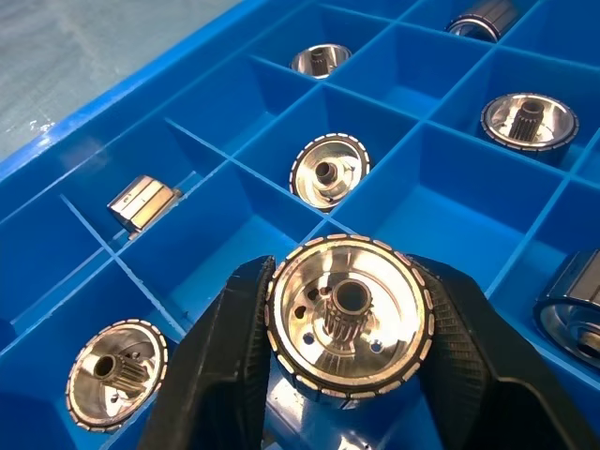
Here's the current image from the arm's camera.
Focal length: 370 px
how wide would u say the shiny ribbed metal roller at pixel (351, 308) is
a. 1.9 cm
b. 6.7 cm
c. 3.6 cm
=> c
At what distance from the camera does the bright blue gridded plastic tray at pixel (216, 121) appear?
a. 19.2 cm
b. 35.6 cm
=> a
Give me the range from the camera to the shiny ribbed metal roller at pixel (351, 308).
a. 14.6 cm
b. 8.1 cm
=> b
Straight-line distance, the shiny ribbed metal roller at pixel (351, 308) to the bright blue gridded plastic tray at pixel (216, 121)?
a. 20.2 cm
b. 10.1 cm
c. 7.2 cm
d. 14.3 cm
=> d
